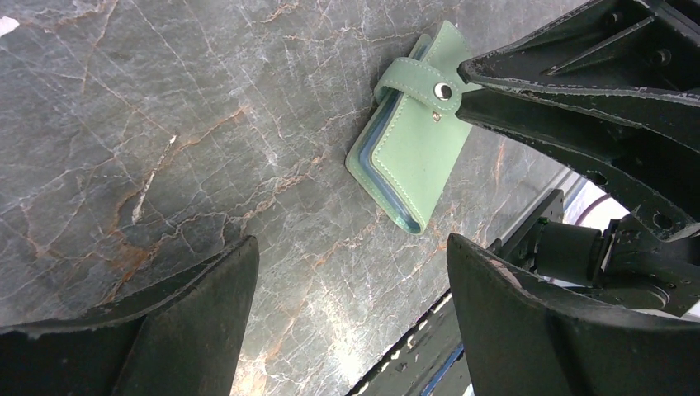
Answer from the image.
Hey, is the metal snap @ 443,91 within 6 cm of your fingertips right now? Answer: No.
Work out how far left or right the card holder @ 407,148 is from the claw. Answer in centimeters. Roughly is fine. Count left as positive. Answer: -3
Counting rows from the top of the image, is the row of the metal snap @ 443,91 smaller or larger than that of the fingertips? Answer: Smaller.
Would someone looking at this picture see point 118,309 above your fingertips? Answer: No.
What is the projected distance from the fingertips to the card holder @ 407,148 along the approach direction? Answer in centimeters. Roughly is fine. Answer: 6
